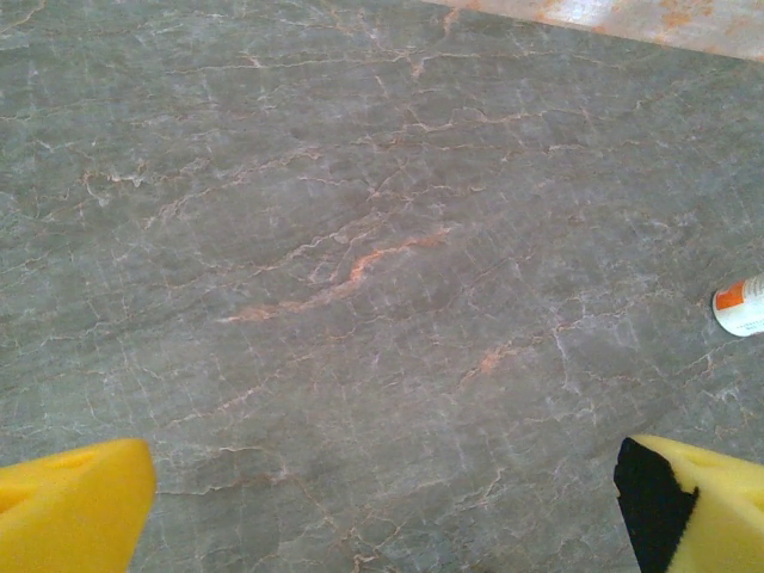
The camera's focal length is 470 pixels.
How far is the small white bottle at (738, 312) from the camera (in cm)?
39.2
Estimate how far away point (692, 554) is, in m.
0.072
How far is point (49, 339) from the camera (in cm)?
27.6
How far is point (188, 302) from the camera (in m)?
0.301
